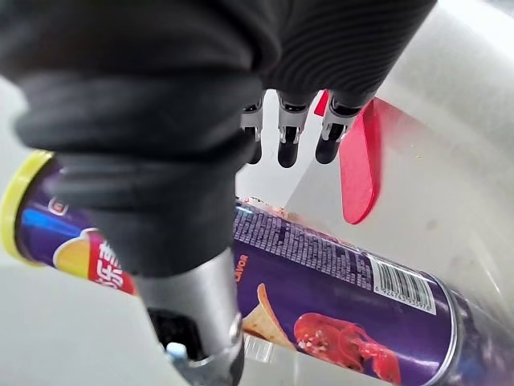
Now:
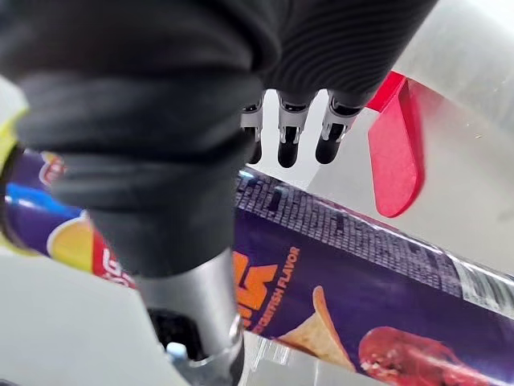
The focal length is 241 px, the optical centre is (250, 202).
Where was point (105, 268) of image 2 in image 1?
[98, 275]
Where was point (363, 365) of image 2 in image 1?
[300, 344]
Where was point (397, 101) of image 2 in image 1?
[361, 120]
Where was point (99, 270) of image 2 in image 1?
[94, 276]
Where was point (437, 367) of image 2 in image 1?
[353, 343]
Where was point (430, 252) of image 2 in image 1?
[352, 255]
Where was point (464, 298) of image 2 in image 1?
[374, 291]
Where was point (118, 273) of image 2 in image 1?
[109, 279]
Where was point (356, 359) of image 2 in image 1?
[293, 339]
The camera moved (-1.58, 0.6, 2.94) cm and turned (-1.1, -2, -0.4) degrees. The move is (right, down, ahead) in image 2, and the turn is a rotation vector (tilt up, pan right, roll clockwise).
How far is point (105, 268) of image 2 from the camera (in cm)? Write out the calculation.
Same point in image 1: (98, 275)
Lens distortion: small
With the camera's turn undone = (98, 275) rotated by (1.1, 2, 0.4) degrees = (110, 268)
Parallax in x = 110 - 105 = 5 px, too small to triangulate
Estimated depth ≈ 8.8 cm
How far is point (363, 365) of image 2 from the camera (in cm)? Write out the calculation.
Same point in image 1: (300, 344)
Lens distortion: small
With the camera's turn undone = (300, 344) rotated by (1.1, 2, 0.4) degrees = (307, 339)
Parallax in x = 307 - 363 = -56 px
Pixels from centre = 307 - 250 = 57 px
Depth = (focal length · move right - pixels from centre · move ahead) / parallax = (241 · (-1.58) - 57 · 2.94) / (-56) = (-380.78 - 167.58) / (-56) = -548.36 / (-56) = 9.8 cm
